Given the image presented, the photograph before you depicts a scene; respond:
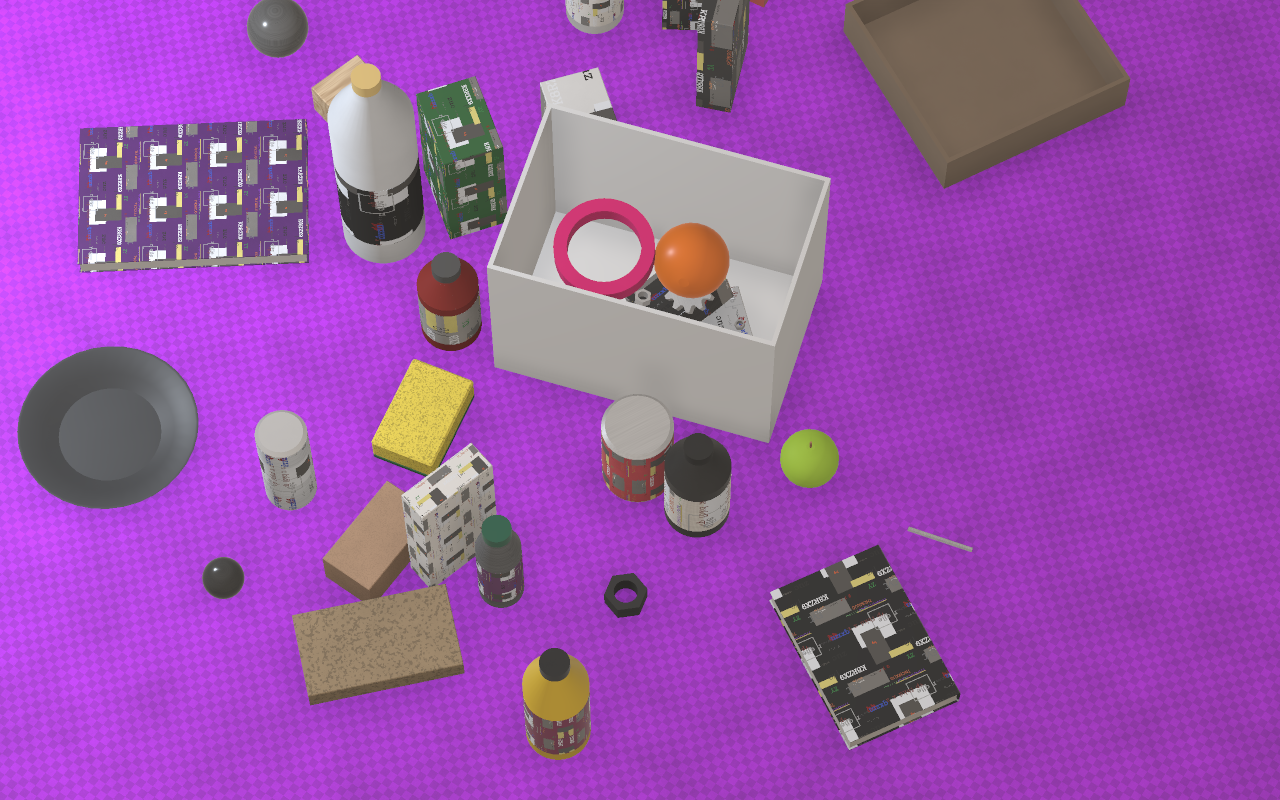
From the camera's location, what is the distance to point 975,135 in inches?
166.41

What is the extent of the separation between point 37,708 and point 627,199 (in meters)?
0.809

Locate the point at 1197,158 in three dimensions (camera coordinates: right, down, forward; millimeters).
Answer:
(601, -260, 4217)

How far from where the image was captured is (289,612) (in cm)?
398.3

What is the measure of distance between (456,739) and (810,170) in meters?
0.751

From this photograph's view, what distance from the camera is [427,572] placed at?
12.989 feet

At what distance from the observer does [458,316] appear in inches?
159.41

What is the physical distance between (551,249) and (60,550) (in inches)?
24.01

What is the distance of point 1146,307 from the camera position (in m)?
4.137

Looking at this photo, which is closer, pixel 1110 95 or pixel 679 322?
pixel 679 322

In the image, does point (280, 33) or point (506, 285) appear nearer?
point (506, 285)

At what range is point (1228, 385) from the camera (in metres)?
4.096

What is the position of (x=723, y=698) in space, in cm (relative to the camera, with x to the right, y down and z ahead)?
(8.4, 30.0, 394.0)

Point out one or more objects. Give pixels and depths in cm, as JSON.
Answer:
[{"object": "nut", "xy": [622, 584], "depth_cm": 398.4}]

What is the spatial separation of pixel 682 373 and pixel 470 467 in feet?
0.859

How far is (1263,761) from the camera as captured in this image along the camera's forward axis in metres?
3.909

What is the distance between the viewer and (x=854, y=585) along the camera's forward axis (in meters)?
3.971
